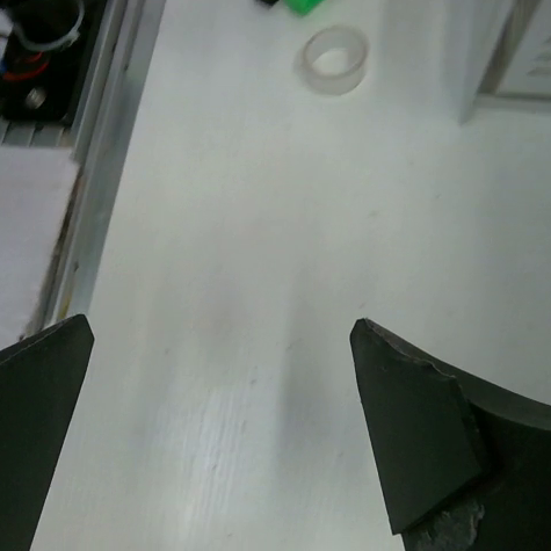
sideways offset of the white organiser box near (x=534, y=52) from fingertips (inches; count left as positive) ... -7.1
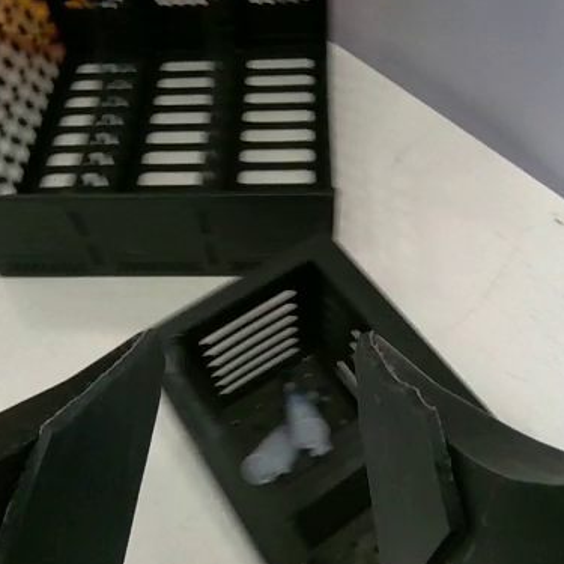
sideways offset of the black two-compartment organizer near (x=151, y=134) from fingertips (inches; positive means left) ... +4.4
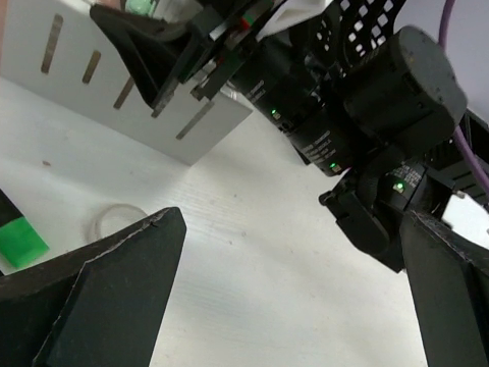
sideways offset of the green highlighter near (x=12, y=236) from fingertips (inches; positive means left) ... +8.5
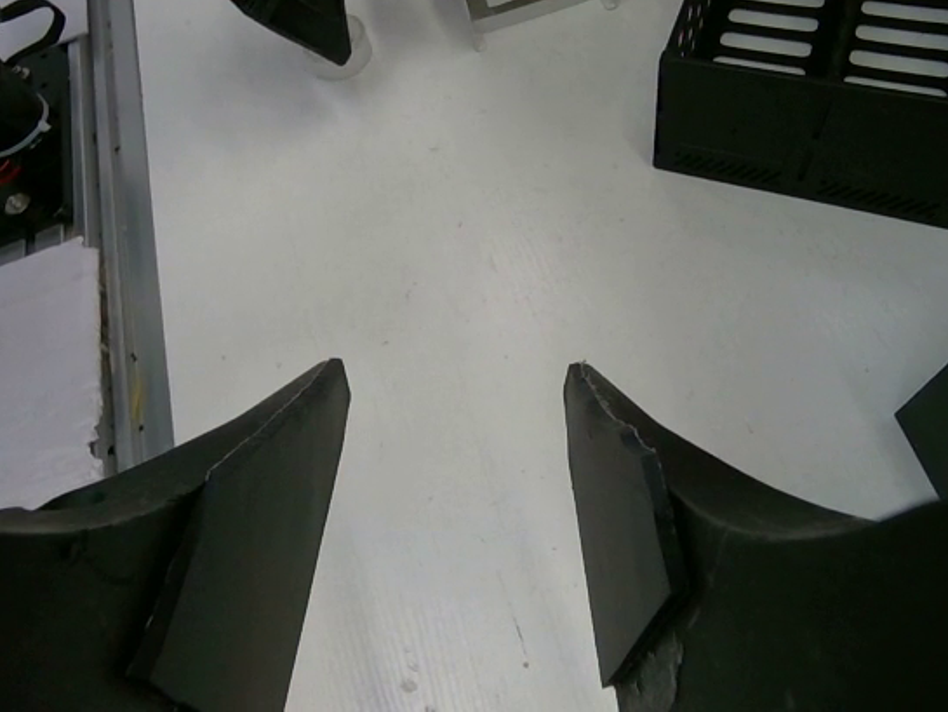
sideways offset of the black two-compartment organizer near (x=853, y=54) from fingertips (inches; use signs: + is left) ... -9.6
